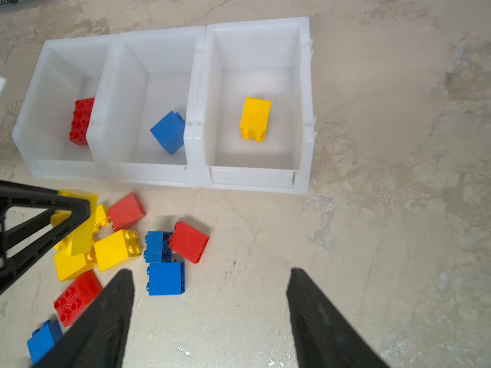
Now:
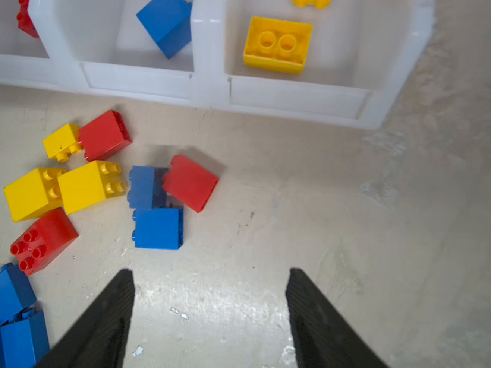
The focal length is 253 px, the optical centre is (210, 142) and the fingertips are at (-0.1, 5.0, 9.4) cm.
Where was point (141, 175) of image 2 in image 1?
[153, 238]
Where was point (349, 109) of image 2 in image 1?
[286, 182]
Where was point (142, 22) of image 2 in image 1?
[154, 134]
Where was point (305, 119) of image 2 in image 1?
[260, 191]
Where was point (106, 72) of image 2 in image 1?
[130, 168]
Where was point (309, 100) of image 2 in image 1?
[259, 179]
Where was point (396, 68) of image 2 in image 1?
[303, 158]
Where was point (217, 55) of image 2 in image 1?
[200, 156]
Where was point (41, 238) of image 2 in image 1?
[78, 294]
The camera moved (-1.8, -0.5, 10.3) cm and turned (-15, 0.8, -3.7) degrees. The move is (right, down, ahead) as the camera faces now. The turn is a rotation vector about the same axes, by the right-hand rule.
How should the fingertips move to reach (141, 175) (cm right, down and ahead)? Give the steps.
Same point in image 1: (153, 238)
Lens distortion: small, but non-square pixels can throw off triangulation
Depth by eye ≈ 20.2 cm
Right of the camera = (x − centre x) × depth ÷ focal length = (141 − 210) × 20.2 ÷ 253 = -5.5 cm
Down from the camera = (y − centre y) × depth ÷ focal length = (175 − 142) × 20.2 ÷ 253 = 2.6 cm
From the fingertips = (right, down, depth) − fingertips = (-5.5, 2.6, 20.2) − (-0.1, 5.0, 9.4) = (-5.4, -2.4, 10.8) cm
Between the fingers? no
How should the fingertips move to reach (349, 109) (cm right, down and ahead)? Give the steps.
Same point in image 1: (286, 182)
Lens distortion: small
Corrected for the turn = (286, 182) rotated by (15, -0.8, 3.7) degrees = (281, 120)
Parallax in x = 281 − 349 = -68 px
Pixels from centre = 281 − 210 = 71 px
Depth = (focal length × move right − pixels from centre × move ahead) ÷ parallax = (253 × (-1.8) − 71 × 10.3) ÷ (-68) = (-455.4 − 731.3) ÷ (-68) = -1186.7 ÷ (-68) = 17.5 cm
Right of the camera = (x − centre x) × depth ÷ focal length = (349 − 210) × 17.5 ÷ 253 = 9.6 cm
Down from the camera = (y − centre y) × depth ÷ focal length = (109 − 142) × 17.5 ÷ 253 = -2.3 cm
From the fingertips = (right, down, depth) − fingertips = (9.6, -2.3, 17.5) − (-0.1, 5.0, 9.4) = (9.7, -7.3, 8.1) cm
Between the fingers? no
